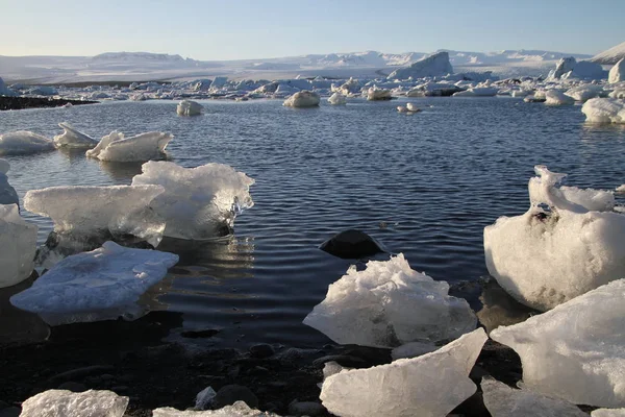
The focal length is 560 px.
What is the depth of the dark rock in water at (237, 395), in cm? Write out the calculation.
Edges: (213, 401), (258, 400)
Actual size ≈ 29.6 cm
Apparent size = √((258 - 213)² + (401 - 400)²) = 45 px
Distance from the camera = focal length × actual size / apparent size = 560 × 29.6 / 45 = 368.4 cm
